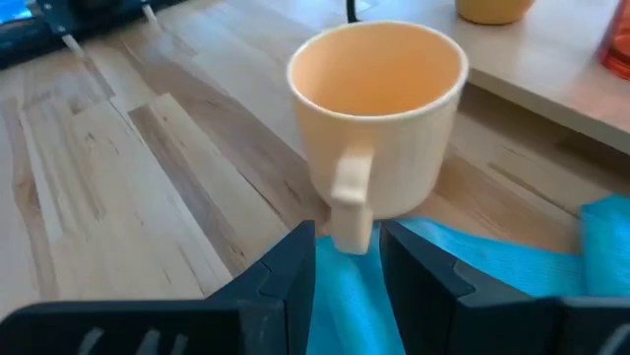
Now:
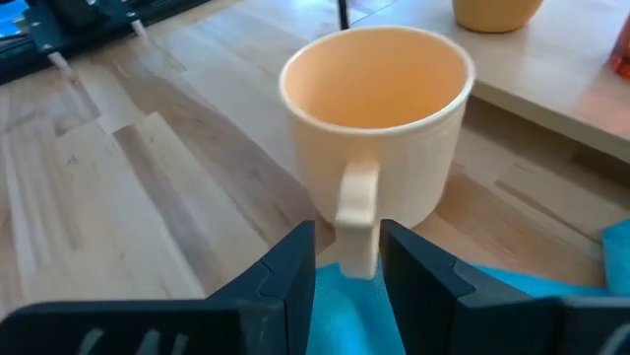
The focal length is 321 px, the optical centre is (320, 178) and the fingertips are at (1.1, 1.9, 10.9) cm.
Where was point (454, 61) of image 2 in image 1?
[449, 56]
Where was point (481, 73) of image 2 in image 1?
[478, 63]
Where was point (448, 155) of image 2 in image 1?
[442, 141]
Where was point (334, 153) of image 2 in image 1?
[336, 137]
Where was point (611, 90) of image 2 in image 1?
[598, 79]
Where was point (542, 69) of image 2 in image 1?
[536, 59]
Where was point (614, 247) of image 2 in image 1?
[593, 220]
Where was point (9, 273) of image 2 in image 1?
[36, 236]
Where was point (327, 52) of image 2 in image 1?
[332, 45]
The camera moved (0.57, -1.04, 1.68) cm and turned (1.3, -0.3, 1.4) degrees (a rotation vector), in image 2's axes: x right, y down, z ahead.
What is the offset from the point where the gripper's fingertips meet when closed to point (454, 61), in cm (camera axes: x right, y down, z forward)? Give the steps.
Same point in image 1: (449, 56)
Lens distortion: small
Without the rotation = (449, 56) rotated by (-1.3, 0.3, -1.4) degrees = (447, 61)
Parallax in x = 447 - 454 = -7 px, too small to triangulate
Depth ≈ 15.6 cm
Right of the camera = (x - centre x) × depth / focal length = (454 - 320) × 15.6 / 321 = 6.5 cm
Down from the camera = (y - centre y) × depth / focal length = (61 - 178) × 15.6 / 321 = -5.7 cm
From the fingertips = (right, down, depth) - fingertips = (6.5, -5.7, 15.6) - (1.1, 1.9, 10.9) = (5.4, -7.6, 4.7) cm
Would the fingertips close on that exact spot? no
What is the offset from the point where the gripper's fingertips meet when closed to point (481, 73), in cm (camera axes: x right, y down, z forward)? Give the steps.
Same point in image 1: (478, 63)
Lens distortion: small
Without the rotation = (478, 63) rotated by (-1.3, 0.3, -1.4) degrees = (476, 67)
Parallax in y = 67 - 73 = -6 px, too small to triangulate
Depth ≈ 20.9 cm
Right of the camera = (x - centre x) × depth / focal length = (481 - 320) × 20.9 / 321 = 10.5 cm
Down from the camera = (y - centre y) × depth / focal length = (73 - 178) × 20.9 / 321 = -6.8 cm
From the fingertips = (right, down, depth) - fingertips = (10.5, -6.8, 20.9) - (1.1, 1.9, 10.9) = (9.4, -8.7, 10.0) cm
Would the fingertips close on that exact spot? no
